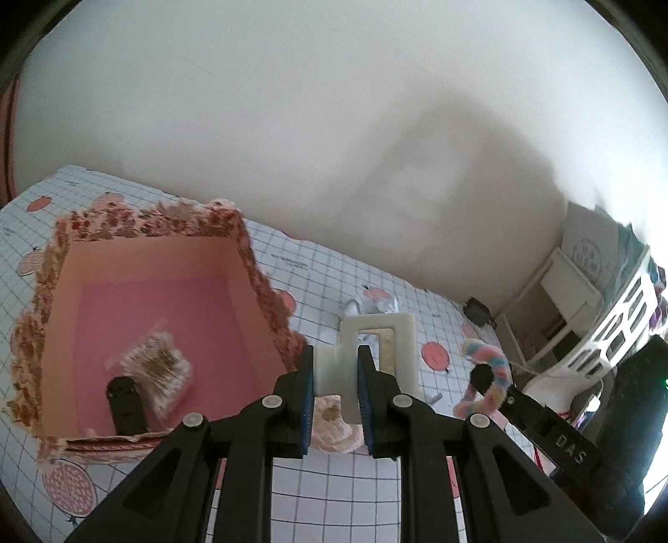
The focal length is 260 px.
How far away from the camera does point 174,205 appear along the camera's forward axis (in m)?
0.23

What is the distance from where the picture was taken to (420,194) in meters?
0.49

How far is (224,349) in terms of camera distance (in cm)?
27.0

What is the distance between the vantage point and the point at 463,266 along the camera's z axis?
0.59m

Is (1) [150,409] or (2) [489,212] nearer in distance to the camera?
(1) [150,409]

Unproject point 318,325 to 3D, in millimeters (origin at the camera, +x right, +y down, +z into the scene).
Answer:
(-19, 52, 363)

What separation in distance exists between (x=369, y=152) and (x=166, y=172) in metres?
0.45

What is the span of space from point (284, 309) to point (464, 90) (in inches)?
20.25

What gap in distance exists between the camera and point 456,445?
60mm

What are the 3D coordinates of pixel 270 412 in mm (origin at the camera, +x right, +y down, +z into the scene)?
(-19, 39, 72)

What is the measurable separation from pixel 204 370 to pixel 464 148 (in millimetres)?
577

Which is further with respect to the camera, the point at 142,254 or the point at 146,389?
the point at 142,254

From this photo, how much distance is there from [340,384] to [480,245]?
591 mm

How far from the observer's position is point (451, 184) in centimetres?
46.9

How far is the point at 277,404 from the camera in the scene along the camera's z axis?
3.00 inches

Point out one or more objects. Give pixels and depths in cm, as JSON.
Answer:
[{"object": "beige scrunchie", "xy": [334, 428], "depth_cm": 21.9}, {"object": "pink box", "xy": [138, 301], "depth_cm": 25.2}]

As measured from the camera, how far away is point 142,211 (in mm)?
214

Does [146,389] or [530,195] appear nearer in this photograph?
[146,389]
